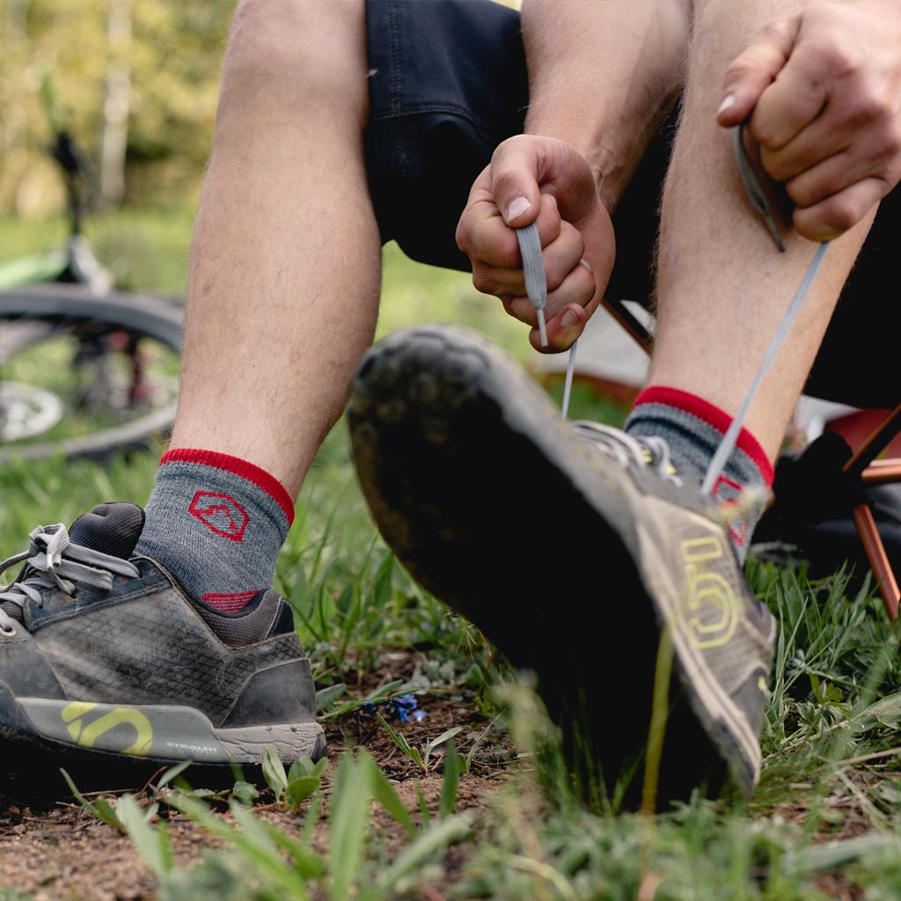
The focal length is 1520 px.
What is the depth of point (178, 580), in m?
0.832
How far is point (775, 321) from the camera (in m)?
0.755
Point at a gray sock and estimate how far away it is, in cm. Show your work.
Location: (701, 447)
Opposite edges: (647, 389), (762, 512)
Apparent size = sqrt((762 - 647)^2 + (512 - 389)^2) = 168 px
Physical size: about 8.3 cm
Distance from the camera = focal length * physical size / apparent size = 1520 * 8.3 / 168 = 75.1 cm
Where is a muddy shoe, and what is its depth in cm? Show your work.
Location: (567, 560)
Opposite edges: (377, 347), (758, 772)
Apparent size = sqrt((758 - 377)^2 + (772 - 347)^2) = 571 px
Physical size: about 25.6 cm
Distance from the camera = focal length * physical size / apparent size = 1520 * 25.6 / 571 = 68.1 cm
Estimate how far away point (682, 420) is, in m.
0.750
